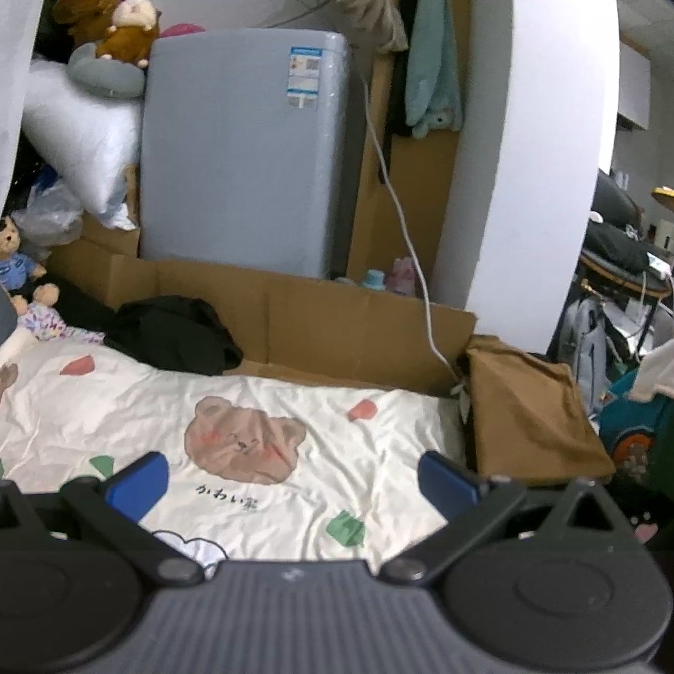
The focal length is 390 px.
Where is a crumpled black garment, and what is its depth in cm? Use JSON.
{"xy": [175, 340], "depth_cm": 80.9}
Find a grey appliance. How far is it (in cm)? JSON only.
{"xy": [238, 151], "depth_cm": 73.8}
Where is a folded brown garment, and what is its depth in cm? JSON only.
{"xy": [527, 412], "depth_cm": 58.7}
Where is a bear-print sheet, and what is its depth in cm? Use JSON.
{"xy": [243, 438], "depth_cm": 66.1}
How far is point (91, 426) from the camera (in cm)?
63.6
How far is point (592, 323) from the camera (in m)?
0.759
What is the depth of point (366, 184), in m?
0.945
